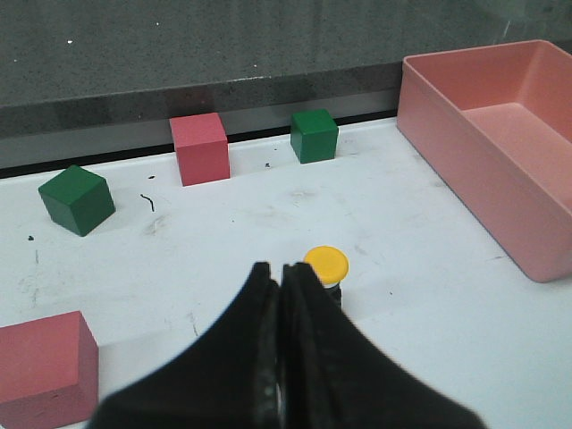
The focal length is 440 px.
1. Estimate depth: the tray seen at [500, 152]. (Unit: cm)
44.2 cm
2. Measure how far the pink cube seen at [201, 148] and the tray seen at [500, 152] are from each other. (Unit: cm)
32.0 cm
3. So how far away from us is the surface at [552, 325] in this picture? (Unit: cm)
41.4 cm
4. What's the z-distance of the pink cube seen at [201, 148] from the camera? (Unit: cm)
50.8 cm
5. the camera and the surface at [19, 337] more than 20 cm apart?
yes
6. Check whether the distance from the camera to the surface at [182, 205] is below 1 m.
yes
